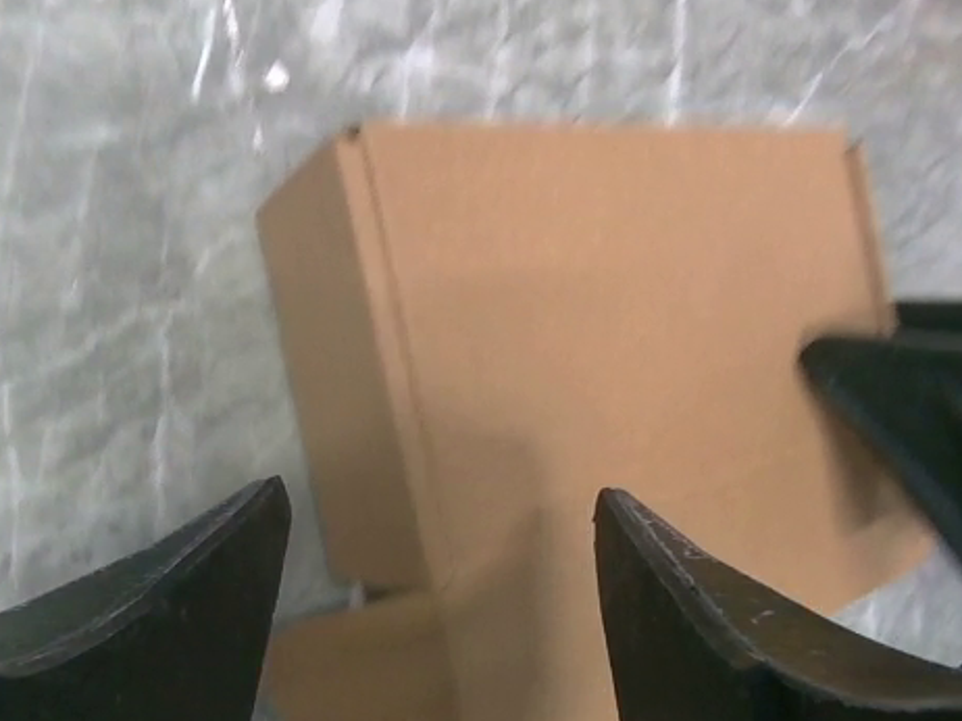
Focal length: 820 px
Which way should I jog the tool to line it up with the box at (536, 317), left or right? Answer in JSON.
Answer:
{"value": "right"}
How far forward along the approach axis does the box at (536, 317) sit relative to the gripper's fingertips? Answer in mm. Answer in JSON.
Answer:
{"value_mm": 46}
